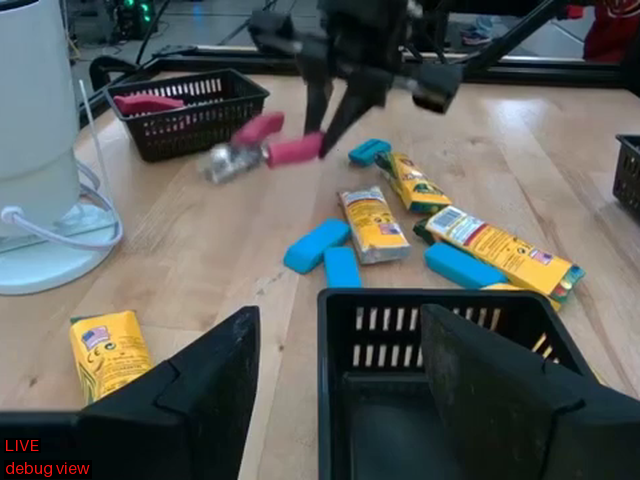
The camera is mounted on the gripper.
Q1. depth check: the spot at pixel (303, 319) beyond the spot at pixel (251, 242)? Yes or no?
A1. no

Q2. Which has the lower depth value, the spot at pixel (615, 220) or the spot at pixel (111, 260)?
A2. spot at pixel (111, 260)

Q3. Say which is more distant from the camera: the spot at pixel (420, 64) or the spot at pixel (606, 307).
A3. spot at pixel (420, 64)

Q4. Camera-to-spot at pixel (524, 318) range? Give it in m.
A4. 0.226

